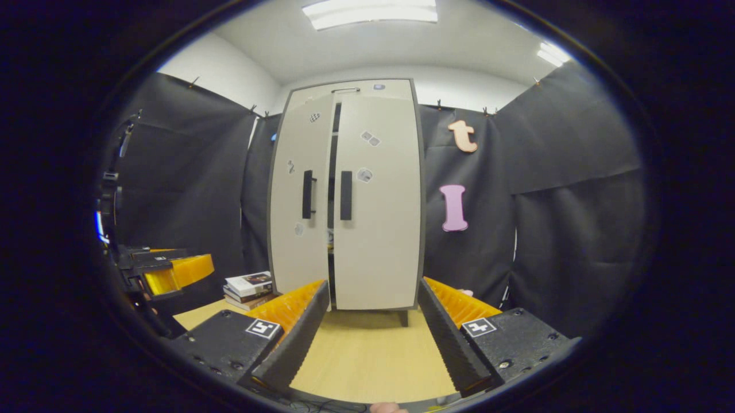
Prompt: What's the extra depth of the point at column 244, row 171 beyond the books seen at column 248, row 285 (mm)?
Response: by 518 mm

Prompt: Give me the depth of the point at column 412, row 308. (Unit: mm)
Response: 530 mm.

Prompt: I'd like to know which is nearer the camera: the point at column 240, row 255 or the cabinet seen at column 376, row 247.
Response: Pretty sure it's the cabinet seen at column 376, row 247.

